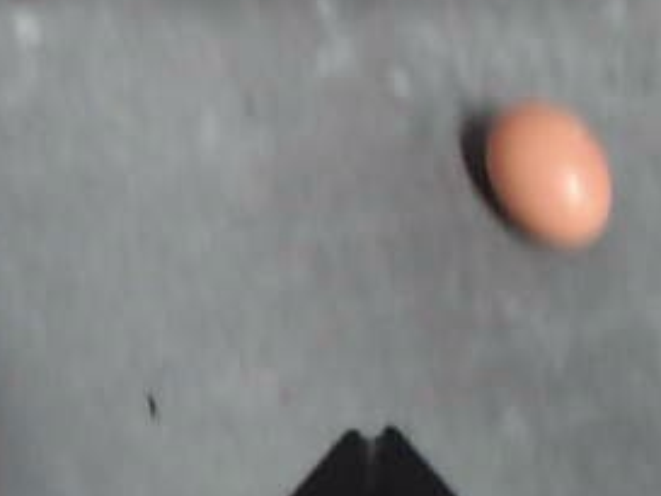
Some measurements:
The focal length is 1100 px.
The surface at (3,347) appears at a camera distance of 12.5 in.
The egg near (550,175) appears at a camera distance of 16.5 in.
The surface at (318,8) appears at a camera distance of 17.2 in.
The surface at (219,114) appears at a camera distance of 15.3 in.
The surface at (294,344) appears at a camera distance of 14.3 in.
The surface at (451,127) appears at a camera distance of 17.4 in.
